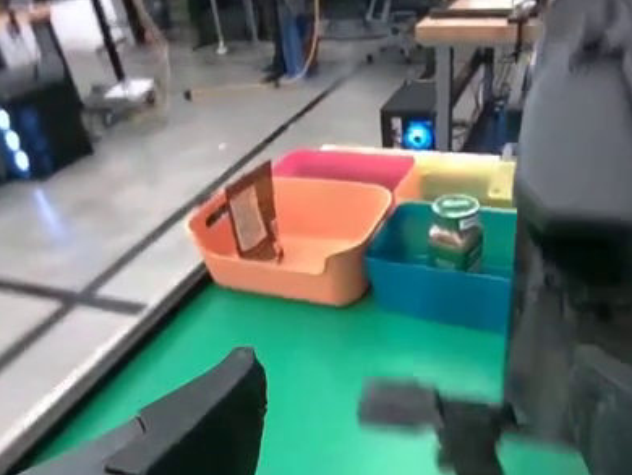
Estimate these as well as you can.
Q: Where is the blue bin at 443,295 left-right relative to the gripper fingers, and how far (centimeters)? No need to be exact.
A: 6 centimeters right
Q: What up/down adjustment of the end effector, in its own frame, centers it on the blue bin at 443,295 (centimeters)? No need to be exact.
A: 13 centimeters down
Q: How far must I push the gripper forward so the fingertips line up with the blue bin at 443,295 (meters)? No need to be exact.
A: 0.39 meters
